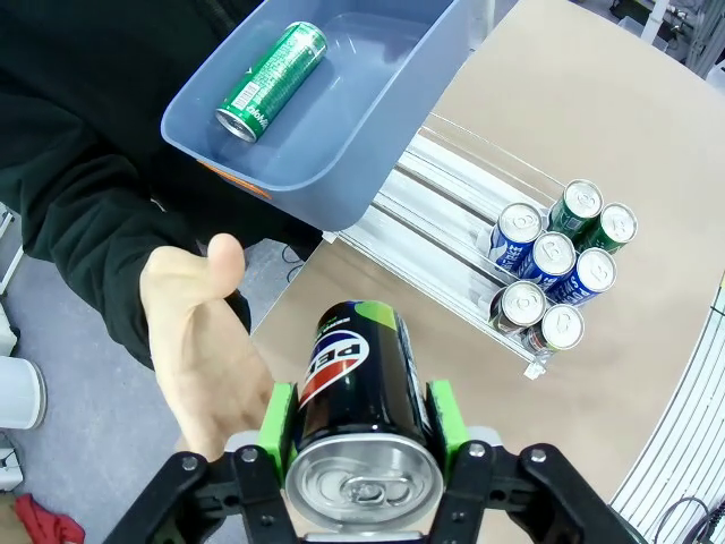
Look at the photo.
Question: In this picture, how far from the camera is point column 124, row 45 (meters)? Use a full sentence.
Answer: Point column 124, row 45 is at a depth of 0.343 meters.

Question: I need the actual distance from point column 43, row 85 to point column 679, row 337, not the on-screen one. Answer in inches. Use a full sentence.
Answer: The direct distance between point column 43, row 85 and point column 679, row 337 works out to 35.7 inches.

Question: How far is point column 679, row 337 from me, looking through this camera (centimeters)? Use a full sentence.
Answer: From the viewpoint of this photo, point column 679, row 337 is 49.7 centimeters away.

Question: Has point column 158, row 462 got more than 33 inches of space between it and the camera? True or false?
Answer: true

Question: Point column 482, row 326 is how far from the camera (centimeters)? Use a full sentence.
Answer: Along the camera's viewing axis, point column 482, row 326 is 55.4 centimeters out.

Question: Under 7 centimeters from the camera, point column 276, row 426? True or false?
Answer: false

